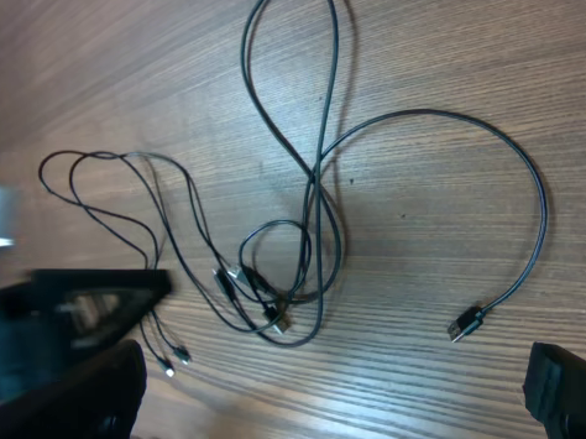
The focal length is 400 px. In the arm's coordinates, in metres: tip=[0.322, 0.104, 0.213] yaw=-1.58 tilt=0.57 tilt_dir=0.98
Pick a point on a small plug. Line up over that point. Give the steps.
Small plug: at (466, 323)
Spot straight below the gripper: (492, 230)
Error right in the image ~ -0.014 m
Error up in the image ~ -0.072 m
Image right, in the arm's axes = (cos(yaw), sin(yaw)) = (cos(-1.58), sin(-1.58)) = (-0.009, -1.000)
Image up, in the arm's axes = (-sin(yaw), cos(yaw)) = (1.000, -0.009)
Move = error right * image right + error up * image up = -0.014 * (-0.009, -1.000) + (-0.072) * (1.000, -0.009) = (-0.072, 0.015) m
New position = tip + move = (0.322, 0.104) + (-0.072, 0.015) = (0.250, 0.119) m
Length of the move = sqrt((-0.072)**2 + 0.015**2) = 0.074 m
Lined up to begin with (within 0.02 m)? 0.074 >= 0.02, so no
